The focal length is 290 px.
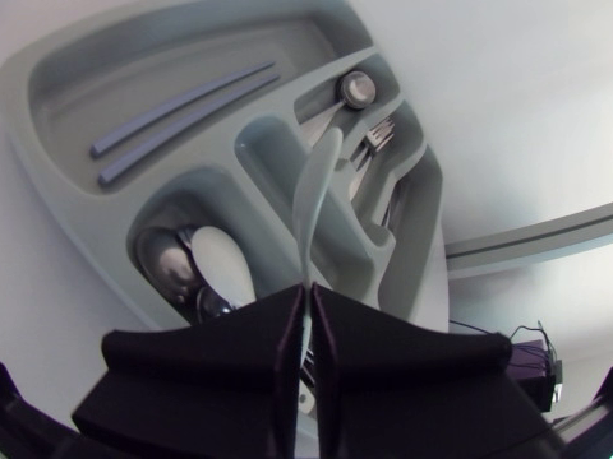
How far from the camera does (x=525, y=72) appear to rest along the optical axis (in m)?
0.389

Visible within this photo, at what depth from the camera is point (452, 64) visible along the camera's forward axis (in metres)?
0.454

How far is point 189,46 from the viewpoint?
159 millimetres

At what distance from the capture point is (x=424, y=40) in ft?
1.455

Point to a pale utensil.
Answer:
(317, 179)

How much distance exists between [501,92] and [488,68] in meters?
0.059

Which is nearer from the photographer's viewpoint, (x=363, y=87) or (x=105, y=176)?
(x=105, y=176)

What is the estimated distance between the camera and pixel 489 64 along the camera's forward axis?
0.418 m

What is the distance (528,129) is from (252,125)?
626 millimetres

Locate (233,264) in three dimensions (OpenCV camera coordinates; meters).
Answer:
(-0.036, 0.017, 0.138)

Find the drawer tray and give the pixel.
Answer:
[55, 88]

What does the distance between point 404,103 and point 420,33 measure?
0.906 feet

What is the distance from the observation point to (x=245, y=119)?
0.437 ft

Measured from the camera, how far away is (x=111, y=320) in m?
0.105

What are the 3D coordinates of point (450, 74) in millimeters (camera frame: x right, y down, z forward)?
(289, -309, 472)

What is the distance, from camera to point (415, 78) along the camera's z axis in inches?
20.02

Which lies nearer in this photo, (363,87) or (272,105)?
(272,105)

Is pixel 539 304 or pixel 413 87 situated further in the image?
pixel 539 304

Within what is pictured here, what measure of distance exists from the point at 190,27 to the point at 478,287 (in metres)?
1.040
